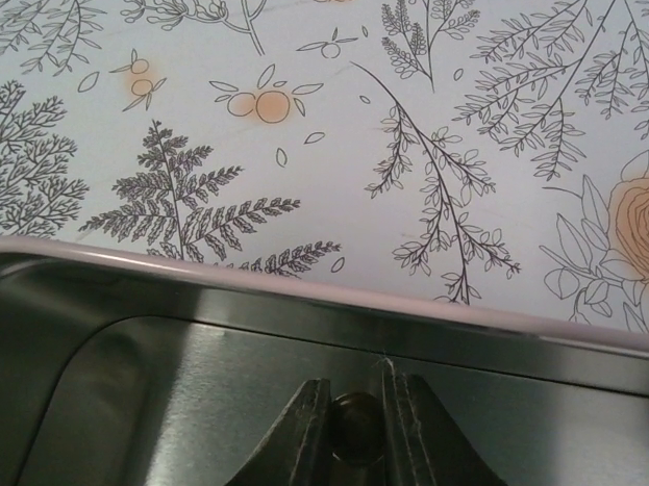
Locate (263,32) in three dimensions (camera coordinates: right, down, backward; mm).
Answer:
(-21, -74, -158)

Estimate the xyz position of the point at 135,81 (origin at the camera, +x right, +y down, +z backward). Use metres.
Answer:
(-0.062, -0.053, -0.151)

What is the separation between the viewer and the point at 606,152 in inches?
5.34

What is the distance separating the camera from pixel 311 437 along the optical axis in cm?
6.6

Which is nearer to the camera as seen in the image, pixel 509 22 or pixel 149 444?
pixel 149 444

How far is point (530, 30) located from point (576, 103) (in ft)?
0.111

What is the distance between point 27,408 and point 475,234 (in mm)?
119

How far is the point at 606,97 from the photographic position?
0.472 ft

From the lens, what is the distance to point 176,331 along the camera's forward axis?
0.380 feet

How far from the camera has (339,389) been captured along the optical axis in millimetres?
109

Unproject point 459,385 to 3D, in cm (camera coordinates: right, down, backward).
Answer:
(3.4, 3.6, -10.9)

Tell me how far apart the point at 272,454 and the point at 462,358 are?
58 mm

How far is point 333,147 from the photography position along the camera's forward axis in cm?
13.9

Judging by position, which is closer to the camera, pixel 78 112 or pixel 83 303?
pixel 83 303

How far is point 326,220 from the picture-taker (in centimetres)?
13.0

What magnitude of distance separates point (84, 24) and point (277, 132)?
0.083 meters

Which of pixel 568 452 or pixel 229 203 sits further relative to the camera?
pixel 229 203

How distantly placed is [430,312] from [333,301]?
14 mm

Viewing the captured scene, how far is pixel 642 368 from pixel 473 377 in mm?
37

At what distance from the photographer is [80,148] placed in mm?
142

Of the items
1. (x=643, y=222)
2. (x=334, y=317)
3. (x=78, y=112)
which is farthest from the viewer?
(x=78, y=112)

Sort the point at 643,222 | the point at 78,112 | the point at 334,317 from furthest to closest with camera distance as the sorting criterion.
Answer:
the point at 78,112
the point at 643,222
the point at 334,317

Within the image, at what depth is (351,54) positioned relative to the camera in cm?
15.3
